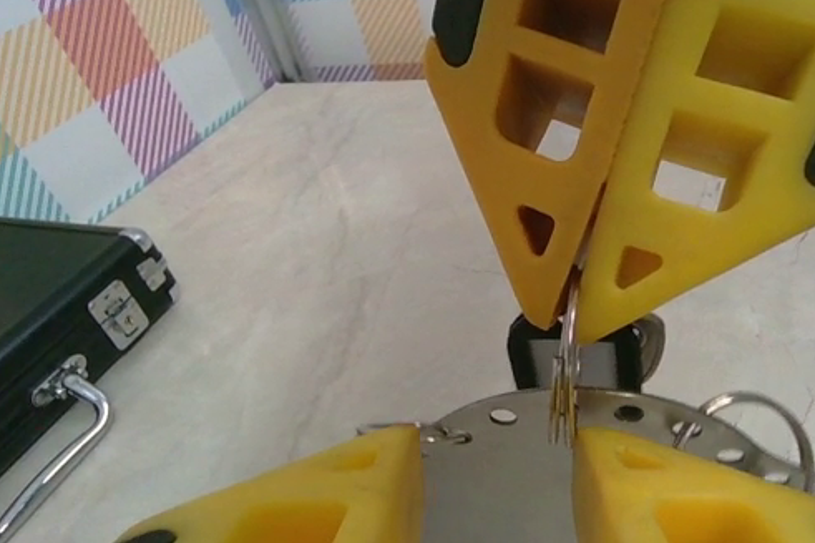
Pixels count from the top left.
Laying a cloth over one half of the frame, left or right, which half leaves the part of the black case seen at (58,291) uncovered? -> right
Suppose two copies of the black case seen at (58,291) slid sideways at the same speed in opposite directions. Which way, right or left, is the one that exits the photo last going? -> right
